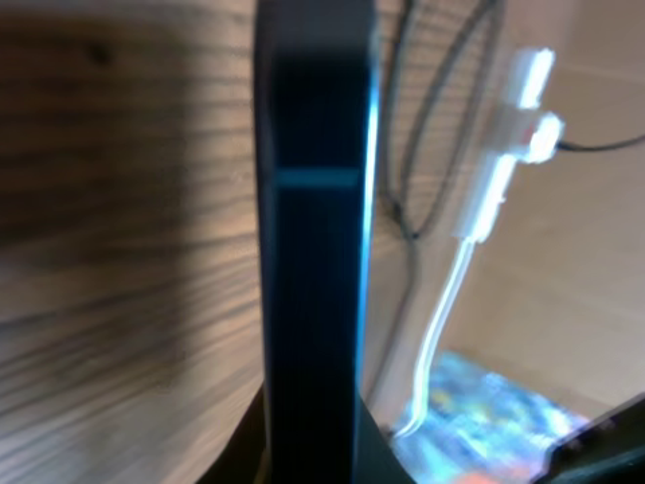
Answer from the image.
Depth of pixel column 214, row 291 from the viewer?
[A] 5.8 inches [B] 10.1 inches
A
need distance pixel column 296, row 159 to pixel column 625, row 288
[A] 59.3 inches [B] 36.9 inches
B
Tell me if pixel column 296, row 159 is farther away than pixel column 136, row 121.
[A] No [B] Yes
A
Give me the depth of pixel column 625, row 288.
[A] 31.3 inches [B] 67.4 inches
A
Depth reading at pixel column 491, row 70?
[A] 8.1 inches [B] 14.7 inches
B
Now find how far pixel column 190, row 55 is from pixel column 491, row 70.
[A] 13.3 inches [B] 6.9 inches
A
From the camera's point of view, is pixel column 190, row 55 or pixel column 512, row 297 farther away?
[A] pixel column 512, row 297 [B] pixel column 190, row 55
A
